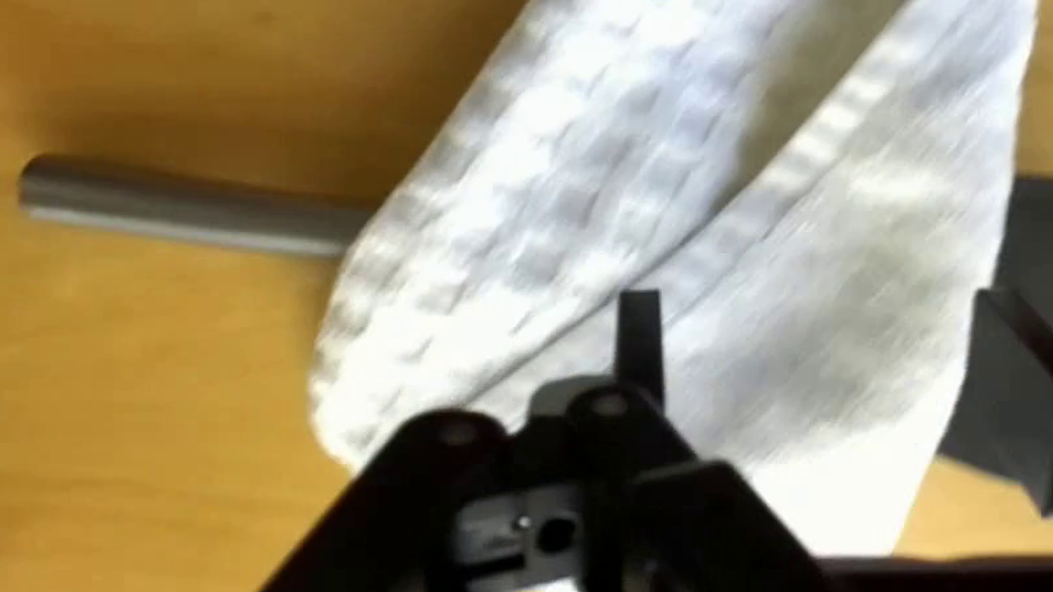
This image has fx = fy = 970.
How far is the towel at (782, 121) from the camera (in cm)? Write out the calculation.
Real size ≈ 14.7 cm
Opposite edges: (483, 67), (1012, 164)
Size in pixels = √((1012 − 483)² + (164 − 67)²) = 538 px
Depth = focal length × real size / size in pixels = 970 × 14.7 / 538 = 26.5 cm
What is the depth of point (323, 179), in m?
0.313
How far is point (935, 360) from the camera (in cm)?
26.6
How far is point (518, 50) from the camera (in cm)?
26.9
